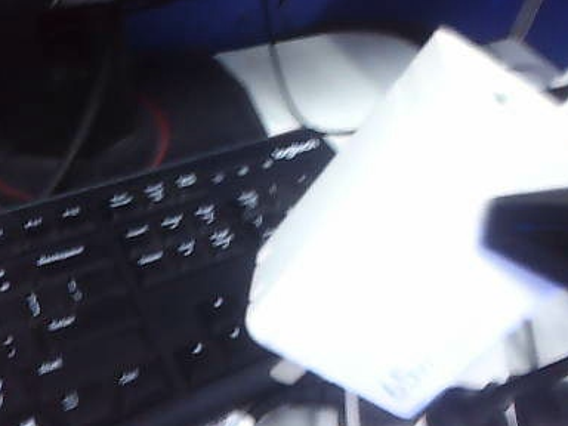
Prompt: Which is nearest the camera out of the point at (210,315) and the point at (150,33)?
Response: the point at (210,315)

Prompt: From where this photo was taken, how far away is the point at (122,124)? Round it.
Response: 42 cm

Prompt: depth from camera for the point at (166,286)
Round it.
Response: 32 cm

